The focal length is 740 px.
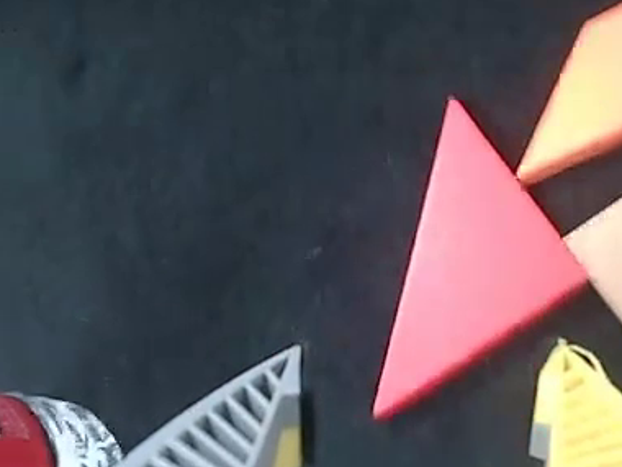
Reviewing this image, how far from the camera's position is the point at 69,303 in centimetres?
27.7

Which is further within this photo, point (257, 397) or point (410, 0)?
point (410, 0)

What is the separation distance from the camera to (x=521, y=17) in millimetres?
227

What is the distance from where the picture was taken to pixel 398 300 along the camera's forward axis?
0.718ft

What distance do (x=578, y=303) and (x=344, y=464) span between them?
0.08 meters

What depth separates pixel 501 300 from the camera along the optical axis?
0.20 m

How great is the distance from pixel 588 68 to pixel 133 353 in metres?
0.17

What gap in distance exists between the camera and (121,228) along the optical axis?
276 millimetres

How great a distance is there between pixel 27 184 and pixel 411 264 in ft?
0.56

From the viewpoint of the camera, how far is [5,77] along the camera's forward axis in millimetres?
329

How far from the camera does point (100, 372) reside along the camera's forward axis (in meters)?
0.26

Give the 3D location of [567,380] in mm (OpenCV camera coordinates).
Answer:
(41, 23, 116)

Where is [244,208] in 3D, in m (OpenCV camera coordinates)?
(-0.022, -0.008, 0.254)

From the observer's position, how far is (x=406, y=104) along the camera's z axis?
237 mm

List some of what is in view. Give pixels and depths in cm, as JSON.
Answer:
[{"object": "red triangle", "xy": [478, 266], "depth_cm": 20.5}]

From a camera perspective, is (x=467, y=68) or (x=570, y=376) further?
(x=467, y=68)

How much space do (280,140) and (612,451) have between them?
6.90 inches
